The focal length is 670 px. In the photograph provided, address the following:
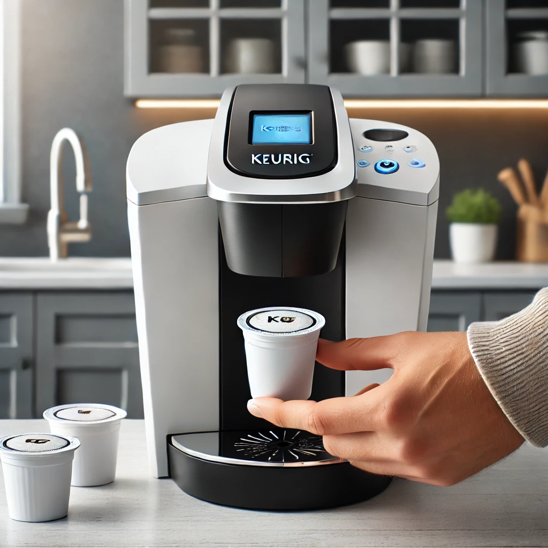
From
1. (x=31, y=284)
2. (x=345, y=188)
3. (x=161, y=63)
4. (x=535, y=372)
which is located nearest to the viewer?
(x=535, y=372)

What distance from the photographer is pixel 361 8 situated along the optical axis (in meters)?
2.21

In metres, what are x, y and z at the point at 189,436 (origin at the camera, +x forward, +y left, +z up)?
(0.71, 0.09, -0.17)

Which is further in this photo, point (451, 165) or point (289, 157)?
point (451, 165)

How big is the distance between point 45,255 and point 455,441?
2.17 m

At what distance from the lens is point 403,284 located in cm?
71

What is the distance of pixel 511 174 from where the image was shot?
2363mm

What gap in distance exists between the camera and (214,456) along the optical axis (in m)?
0.64

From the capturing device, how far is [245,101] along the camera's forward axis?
73 cm

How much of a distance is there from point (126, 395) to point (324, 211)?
4.57 ft

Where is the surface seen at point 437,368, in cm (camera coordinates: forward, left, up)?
(53, -13, -7)

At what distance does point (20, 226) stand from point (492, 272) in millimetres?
1643

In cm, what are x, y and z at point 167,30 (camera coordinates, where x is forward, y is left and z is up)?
(217, 35, 79)

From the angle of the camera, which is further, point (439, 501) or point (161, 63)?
point (161, 63)

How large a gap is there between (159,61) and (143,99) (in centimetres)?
20

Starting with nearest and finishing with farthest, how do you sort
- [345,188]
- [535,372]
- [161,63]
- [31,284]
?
[535,372]
[345,188]
[31,284]
[161,63]

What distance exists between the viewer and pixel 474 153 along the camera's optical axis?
2471 millimetres

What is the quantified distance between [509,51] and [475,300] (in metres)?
0.89

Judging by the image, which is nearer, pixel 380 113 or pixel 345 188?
pixel 345 188

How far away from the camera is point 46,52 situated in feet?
7.87

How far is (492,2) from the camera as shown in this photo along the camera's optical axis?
2139mm

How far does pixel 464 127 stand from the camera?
2.45 metres

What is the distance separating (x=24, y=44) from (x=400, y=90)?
4.43 ft
